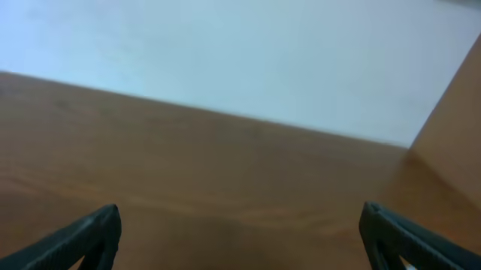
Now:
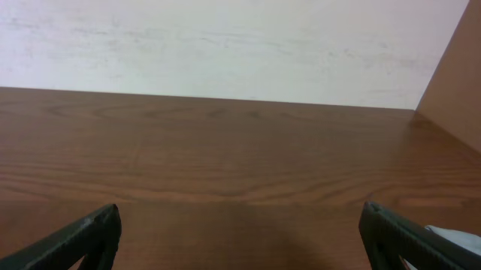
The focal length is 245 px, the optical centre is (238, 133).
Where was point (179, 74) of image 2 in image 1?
[187, 85]
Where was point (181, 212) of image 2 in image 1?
[175, 222]
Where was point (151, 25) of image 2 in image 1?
[167, 35]
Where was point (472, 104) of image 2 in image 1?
[462, 151]
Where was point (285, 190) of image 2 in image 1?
[278, 212]
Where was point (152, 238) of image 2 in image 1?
[144, 245]
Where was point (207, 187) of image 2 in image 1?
[203, 201]
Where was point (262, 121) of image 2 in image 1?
[262, 141]
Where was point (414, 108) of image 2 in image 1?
[408, 146]
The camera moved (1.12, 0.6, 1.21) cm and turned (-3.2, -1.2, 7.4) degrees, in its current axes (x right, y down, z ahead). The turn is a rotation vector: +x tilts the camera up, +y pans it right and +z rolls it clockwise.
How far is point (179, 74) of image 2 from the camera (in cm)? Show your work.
Same point in image 1: (187, 85)
Lens distortion: small
With the camera's turn undone = (187, 85) rotated by (3.2, 1.2, -7.4) degrees = (185, 78)
Parallax in x = 185 - 179 = 6 px, too small to triangulate
Depth ~ 56.2 cm
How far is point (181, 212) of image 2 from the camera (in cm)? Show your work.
Same point in image 1: (175, 222)
Lens distortion: small
With the camera's turn undone = (175, 222) rotated by (3.2, 1.2, -7.4) degrees = (192, 213)
Parallax in x = 192 - 181 = 11 px
Pixels from centre = 192 - 238 = -46 px
Depth = (focal length * move right - pixels from centre * move ahead) / parallax = (245 * 1.12 - (-46) * 1.21) / 11 = (274.4 - (-55.66)) / 11 = 330.06 / 11 = 30.0 cm
